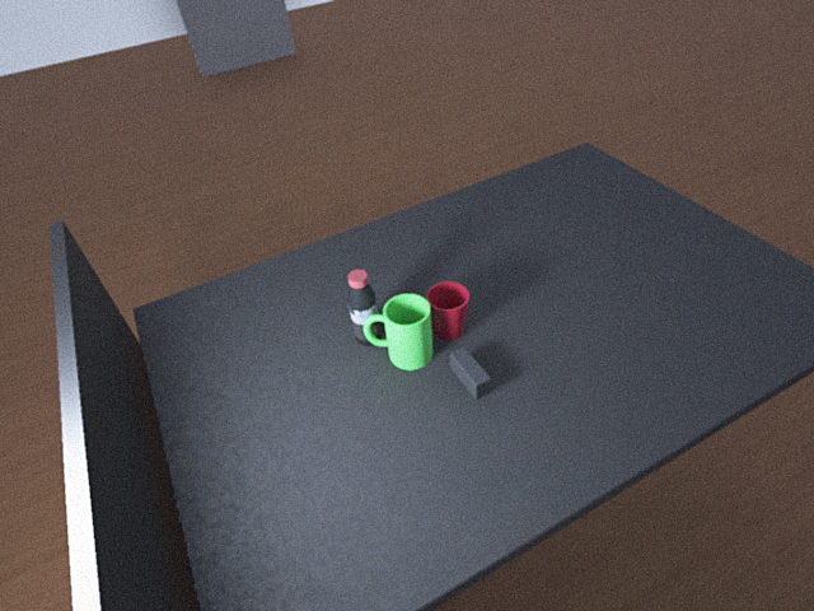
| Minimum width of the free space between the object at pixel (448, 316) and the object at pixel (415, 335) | 0.3 inches |
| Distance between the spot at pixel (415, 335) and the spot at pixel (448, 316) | 2.8 inches |
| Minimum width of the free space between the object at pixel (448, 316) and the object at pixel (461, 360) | 1.7 inches |
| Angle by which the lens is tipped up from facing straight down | 46 deg |
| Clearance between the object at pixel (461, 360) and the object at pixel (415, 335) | 1.5 inches |
